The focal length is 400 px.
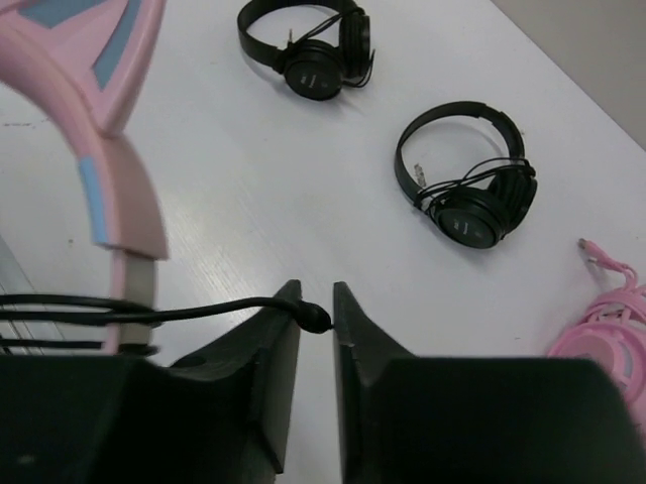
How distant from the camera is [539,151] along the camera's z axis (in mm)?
503

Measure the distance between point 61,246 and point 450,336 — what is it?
381 millimetres

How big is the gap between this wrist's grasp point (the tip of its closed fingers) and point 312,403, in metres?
0.240

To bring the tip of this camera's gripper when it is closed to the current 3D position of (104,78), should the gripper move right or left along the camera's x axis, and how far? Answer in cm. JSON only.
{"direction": "left", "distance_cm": 5.1}

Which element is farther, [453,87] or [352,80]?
[453,87]

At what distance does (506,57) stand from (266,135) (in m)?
0.364

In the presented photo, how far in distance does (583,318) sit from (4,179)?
576mm

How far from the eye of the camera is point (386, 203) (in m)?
0.437

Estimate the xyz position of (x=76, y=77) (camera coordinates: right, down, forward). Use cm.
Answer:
(-6.4, -4.0, 9.7)

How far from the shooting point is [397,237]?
0.425 meters

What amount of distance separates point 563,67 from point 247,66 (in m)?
0.443

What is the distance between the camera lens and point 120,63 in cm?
10.0

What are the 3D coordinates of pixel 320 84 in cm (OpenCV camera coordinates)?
(-1.3, -17.3, 44.1)

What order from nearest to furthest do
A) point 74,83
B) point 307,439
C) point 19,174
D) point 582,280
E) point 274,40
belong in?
1. point 74,83
2. point 307,439
3. point 19,174
4. point 582,280
5. point 274,40

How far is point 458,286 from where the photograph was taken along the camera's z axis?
1.370 feet

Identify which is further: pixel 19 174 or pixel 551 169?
pixel 551 169

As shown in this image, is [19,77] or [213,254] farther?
[213,254]

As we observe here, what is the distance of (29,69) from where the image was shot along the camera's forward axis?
9.7 cm

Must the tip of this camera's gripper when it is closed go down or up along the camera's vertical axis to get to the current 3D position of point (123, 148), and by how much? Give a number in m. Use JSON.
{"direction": "up", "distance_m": 0.043}

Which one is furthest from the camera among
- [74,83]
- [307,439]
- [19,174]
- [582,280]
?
[582,280]

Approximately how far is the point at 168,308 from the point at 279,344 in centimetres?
30.7

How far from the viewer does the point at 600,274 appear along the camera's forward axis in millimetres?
453

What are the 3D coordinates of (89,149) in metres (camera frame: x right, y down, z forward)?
(-0.059, -0.022, 0.095)

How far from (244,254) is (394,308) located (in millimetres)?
157

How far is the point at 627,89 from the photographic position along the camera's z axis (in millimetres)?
518

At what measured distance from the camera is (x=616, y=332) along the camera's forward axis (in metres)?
0.345

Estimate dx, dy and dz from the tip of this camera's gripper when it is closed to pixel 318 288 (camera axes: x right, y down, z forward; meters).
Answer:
(-0.007, 0.030, 0.241)
